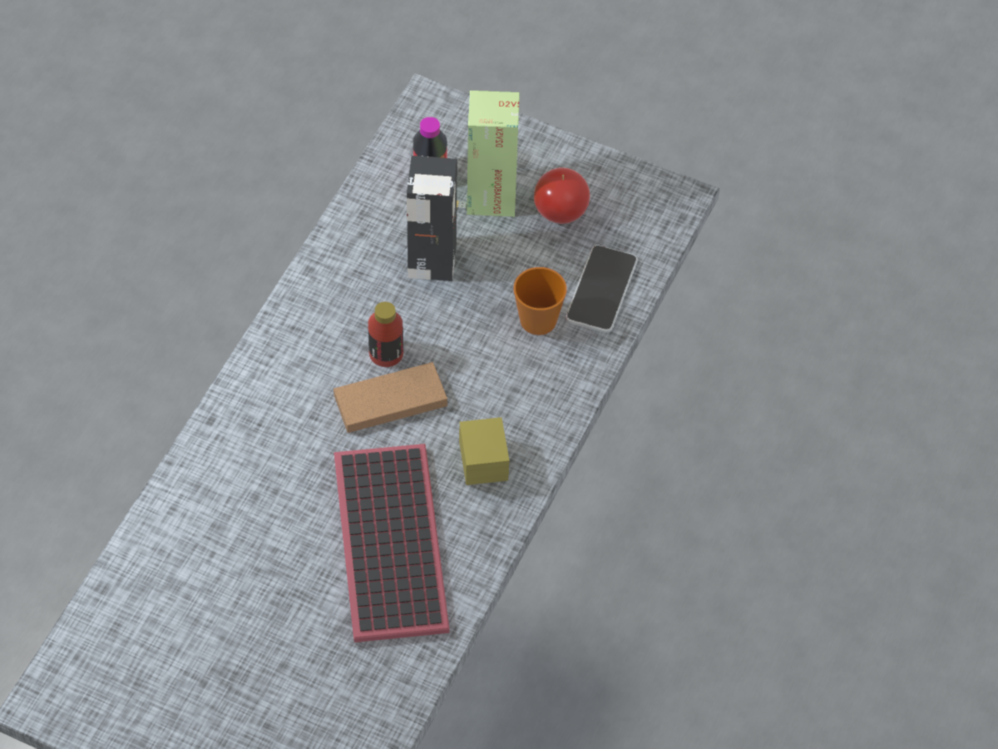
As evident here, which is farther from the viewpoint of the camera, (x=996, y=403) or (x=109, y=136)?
(x=109, y=136)

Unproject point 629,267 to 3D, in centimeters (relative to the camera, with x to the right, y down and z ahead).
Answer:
(19.4, -15.9, 393.8)

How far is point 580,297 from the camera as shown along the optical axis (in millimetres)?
3905

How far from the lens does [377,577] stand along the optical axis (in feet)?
11.877

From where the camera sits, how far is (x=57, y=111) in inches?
202.07

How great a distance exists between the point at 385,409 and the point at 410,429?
0.046 m

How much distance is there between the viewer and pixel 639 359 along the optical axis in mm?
4829

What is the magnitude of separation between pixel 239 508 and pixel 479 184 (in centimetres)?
62.3

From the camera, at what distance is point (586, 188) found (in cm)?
395.5

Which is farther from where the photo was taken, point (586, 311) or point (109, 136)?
point (109, 136)

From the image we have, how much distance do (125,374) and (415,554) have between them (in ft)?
4.264

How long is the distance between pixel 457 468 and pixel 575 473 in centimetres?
96.8

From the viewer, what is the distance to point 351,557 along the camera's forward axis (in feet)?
11.947

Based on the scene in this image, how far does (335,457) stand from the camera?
373.3 centimetres

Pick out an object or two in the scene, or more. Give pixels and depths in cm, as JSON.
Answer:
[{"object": "phone", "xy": [601, 289], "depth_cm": 391.4}, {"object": "cup", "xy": [539, 299], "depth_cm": 389.1}]

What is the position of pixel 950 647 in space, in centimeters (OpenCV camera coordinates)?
(76.8, 46.5, 450.5)

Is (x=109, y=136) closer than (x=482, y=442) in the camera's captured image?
No

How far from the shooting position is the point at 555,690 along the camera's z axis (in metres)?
4.445
